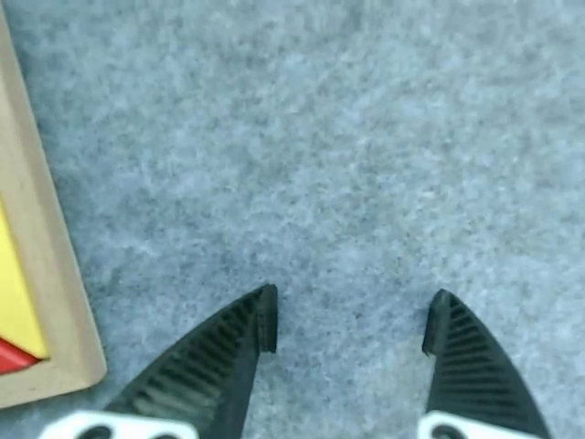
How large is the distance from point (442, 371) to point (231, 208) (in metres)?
0.07

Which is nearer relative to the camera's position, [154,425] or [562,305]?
[154,425]

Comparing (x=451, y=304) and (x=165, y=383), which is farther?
(x=451, y=304)

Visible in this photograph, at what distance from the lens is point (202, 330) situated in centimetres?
9.7

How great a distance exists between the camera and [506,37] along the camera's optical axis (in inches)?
4.36

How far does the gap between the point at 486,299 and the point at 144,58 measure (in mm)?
116

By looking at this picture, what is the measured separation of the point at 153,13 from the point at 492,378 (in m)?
0.12

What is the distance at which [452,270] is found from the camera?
117 mm

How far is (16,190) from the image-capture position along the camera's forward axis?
107mm

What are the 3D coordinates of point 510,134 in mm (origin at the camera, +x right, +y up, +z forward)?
(57, 23, 113)

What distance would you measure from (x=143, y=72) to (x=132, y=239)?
1.81 inches

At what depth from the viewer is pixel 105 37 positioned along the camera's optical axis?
0.11 metres

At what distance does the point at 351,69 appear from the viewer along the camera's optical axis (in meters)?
0.11

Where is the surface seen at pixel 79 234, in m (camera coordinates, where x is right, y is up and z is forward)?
(-0.063, -0.004, 0.116)

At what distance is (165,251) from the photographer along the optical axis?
0.384 feet

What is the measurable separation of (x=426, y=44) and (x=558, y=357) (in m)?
0.10

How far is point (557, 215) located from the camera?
0.379 feet

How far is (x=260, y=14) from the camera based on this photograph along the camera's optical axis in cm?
11.1

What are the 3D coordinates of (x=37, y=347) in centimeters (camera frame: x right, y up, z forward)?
(-6.9, -3.3, 10.8)

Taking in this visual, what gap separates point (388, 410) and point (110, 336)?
83mm

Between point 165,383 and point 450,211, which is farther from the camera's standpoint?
point 450,211
